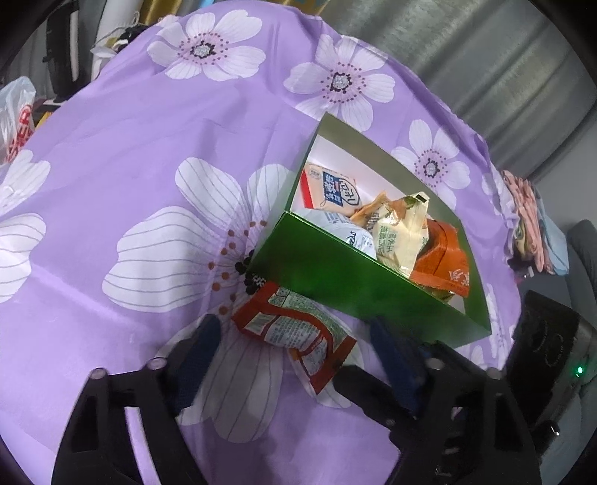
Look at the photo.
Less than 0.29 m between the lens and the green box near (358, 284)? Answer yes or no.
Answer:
Yes.
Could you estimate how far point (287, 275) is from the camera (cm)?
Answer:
Roughly 16.4 cm.
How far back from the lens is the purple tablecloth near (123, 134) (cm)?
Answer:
Roughly 16.1 cm.
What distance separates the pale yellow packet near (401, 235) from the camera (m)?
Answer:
Roughly 0.188 m.
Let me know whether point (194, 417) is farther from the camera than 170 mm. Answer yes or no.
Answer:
No.
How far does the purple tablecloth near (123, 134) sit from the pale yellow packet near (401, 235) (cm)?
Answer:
Roughly 29.0 cm.
